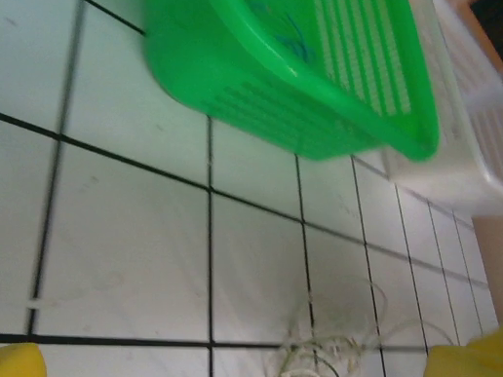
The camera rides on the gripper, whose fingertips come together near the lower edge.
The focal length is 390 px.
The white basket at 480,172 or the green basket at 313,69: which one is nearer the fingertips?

the green basket

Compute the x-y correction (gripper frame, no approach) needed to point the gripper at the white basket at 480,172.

right 24.3 cm; down 4.9 cm

